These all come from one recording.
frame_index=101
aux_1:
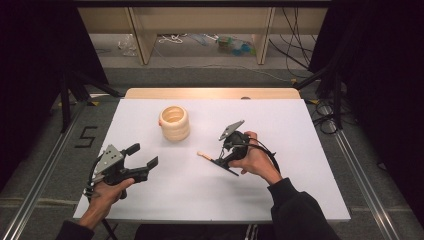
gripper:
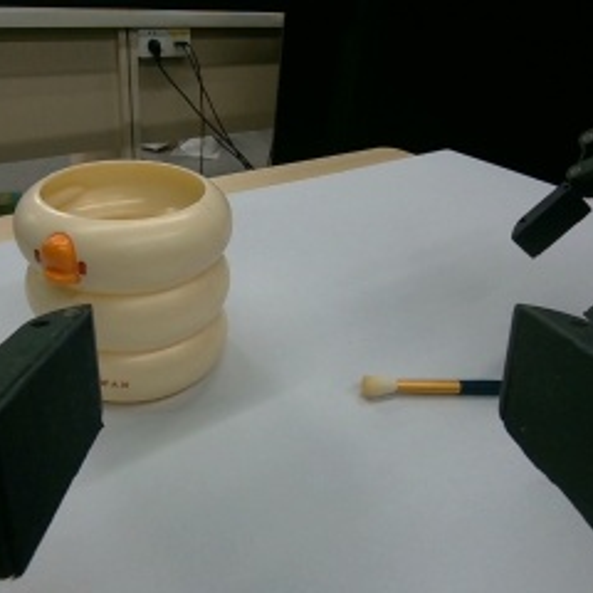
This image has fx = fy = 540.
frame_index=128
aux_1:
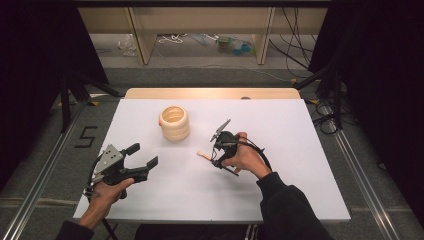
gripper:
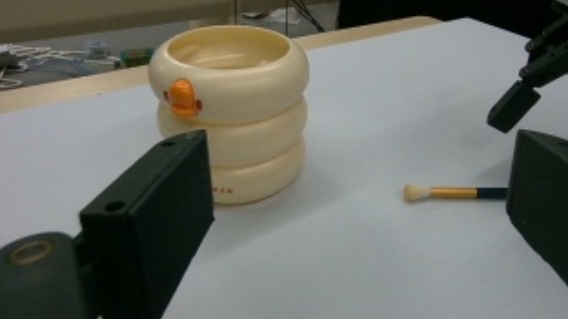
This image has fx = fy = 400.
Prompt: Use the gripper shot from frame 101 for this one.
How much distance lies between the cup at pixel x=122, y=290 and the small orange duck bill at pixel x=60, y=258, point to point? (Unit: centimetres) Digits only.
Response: 3

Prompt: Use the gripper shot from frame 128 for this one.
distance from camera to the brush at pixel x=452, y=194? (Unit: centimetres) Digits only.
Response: 29

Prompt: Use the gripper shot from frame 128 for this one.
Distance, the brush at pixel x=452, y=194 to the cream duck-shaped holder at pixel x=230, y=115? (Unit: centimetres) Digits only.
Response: 17

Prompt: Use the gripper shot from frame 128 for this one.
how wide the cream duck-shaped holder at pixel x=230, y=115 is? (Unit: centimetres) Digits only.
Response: 9

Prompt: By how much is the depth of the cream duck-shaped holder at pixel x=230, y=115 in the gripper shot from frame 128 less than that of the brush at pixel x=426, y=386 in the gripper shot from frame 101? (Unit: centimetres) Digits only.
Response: 6

